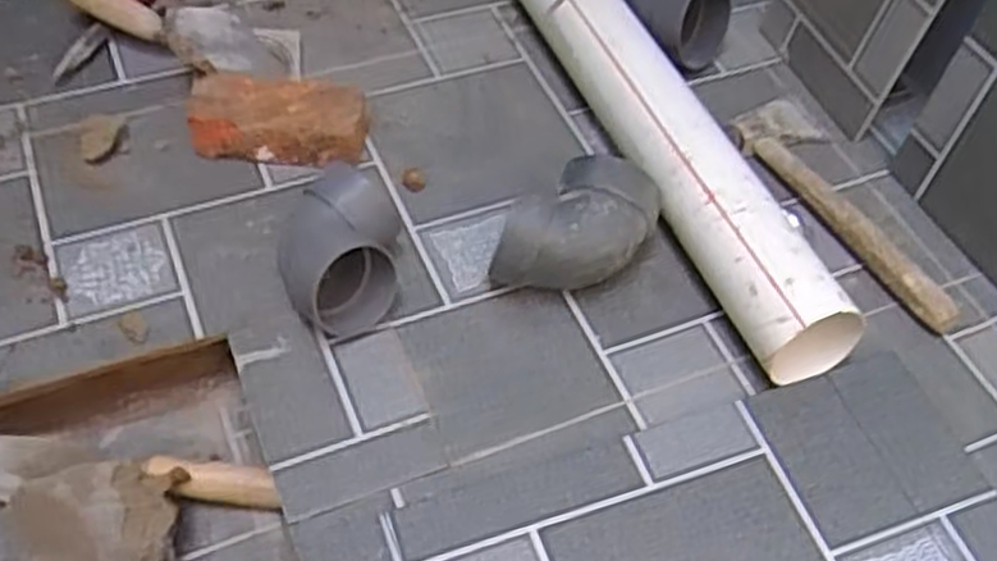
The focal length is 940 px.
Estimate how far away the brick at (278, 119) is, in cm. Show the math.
Edge pixels: (186, 115), (369, 126)
Actual span ≈ 17.6 cm
Span in pixels = √((369 - 186)² + (126 - 115)²) = 183 px
Depth = focal length · actual span / span in pixels = 940 · 17.6 / 183 = 90.4 cm
